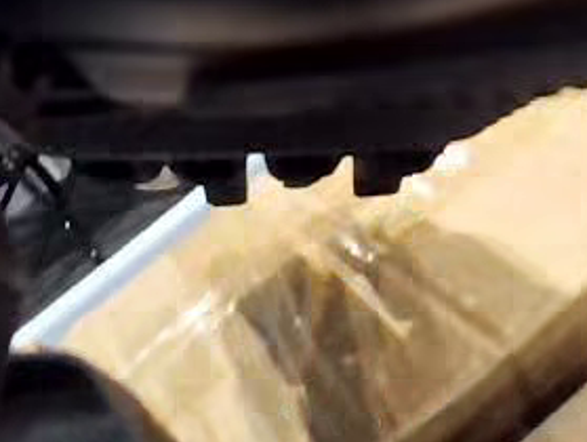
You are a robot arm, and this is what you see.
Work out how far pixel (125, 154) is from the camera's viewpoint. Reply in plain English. The camera sees pixel (125, 154) at a depth of 0.08 metres.
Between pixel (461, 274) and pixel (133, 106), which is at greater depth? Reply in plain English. For pixel (461, 274) versus pixel (133, 106), the deeper object is pixel (461, 274).
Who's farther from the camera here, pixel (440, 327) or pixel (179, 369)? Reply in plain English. In terms of distance to the camera, between pixel (440, 327) and pixel (179, 369) the larger belongs to pixel (179, 369).
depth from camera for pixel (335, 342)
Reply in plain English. The range from the camera to pixel (335, 342) is 0.16 metres.
